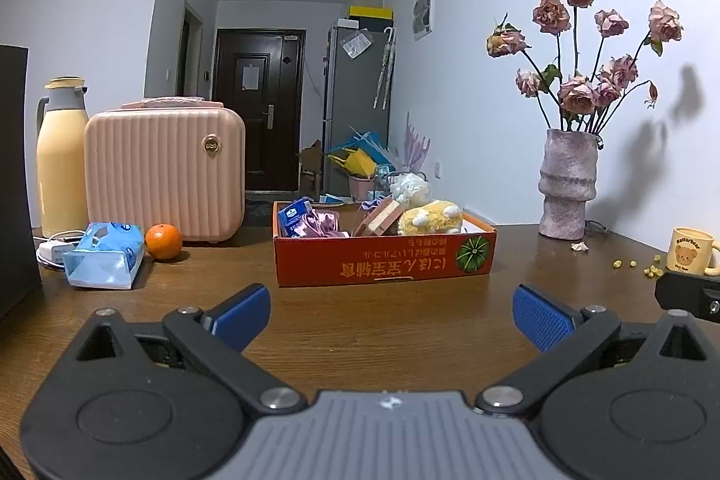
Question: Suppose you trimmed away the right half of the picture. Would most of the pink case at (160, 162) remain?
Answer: Yes

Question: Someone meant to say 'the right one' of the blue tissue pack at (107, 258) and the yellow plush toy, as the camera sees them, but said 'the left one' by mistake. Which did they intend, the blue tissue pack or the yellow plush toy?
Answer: The yellow plush toy

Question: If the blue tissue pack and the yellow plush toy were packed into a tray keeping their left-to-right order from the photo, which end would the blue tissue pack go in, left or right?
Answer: Left

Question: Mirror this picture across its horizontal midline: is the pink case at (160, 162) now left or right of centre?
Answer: Left

